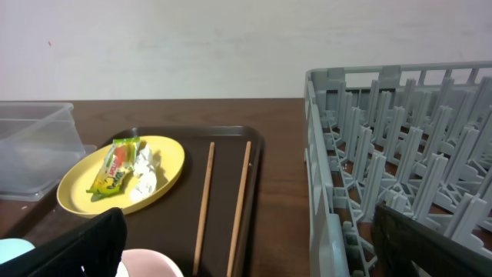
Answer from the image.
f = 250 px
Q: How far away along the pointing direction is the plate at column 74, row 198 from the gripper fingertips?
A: 213 mm in the pointing direction.
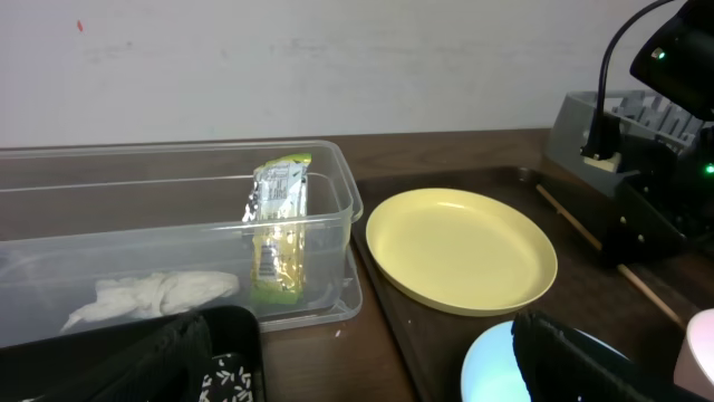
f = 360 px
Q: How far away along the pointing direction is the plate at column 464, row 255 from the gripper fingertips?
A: 233 mm in the pointing direction.
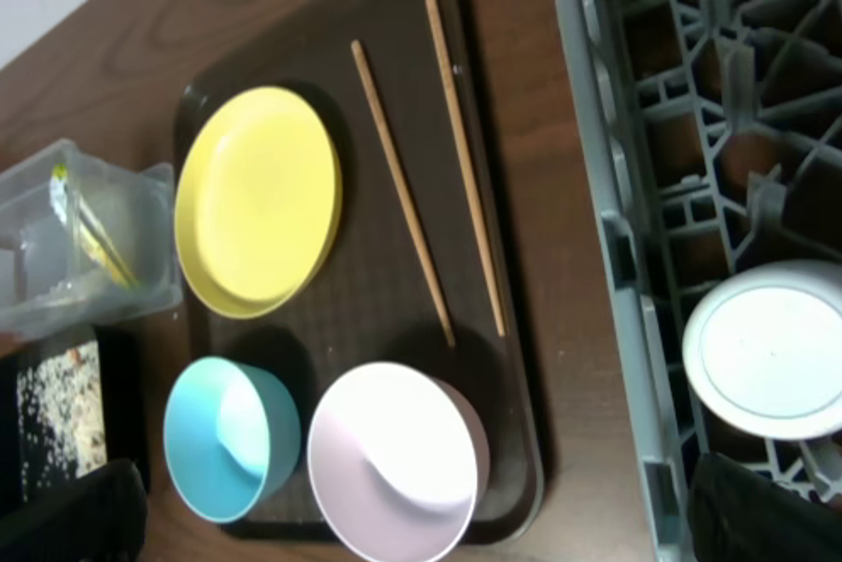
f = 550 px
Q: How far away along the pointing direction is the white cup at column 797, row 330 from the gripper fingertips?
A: 85 mm in the pointing direction.
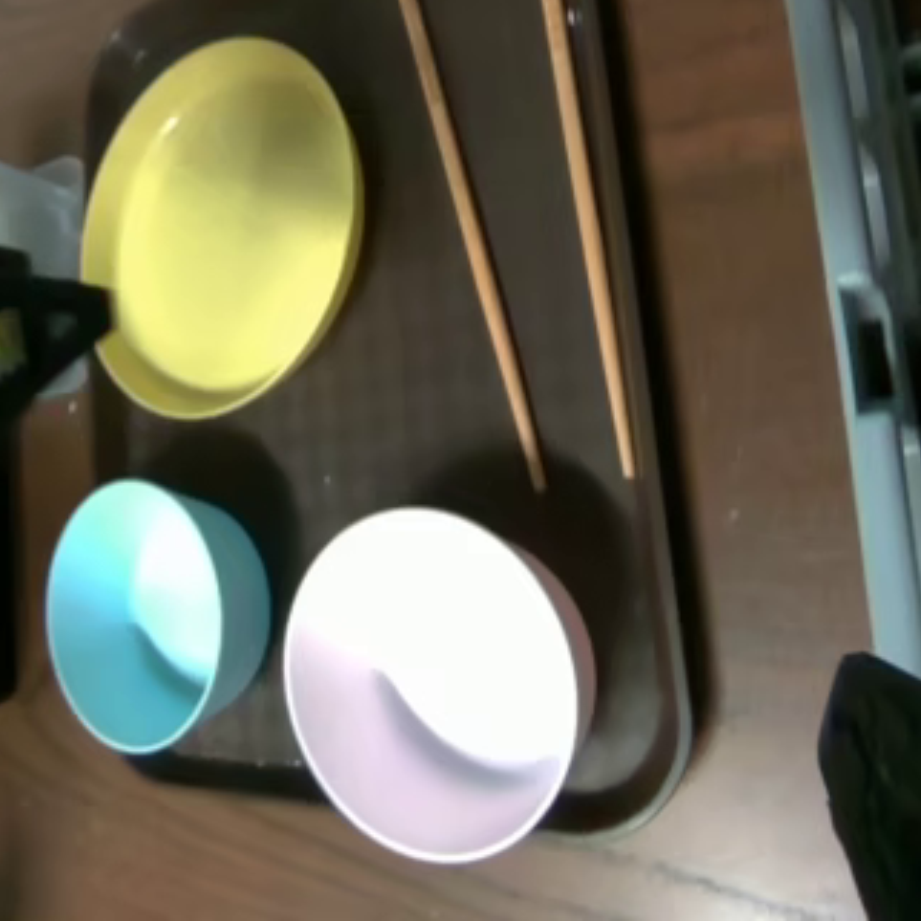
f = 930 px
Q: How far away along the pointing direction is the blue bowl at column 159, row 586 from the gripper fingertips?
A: 316 mm in the pointing direction.
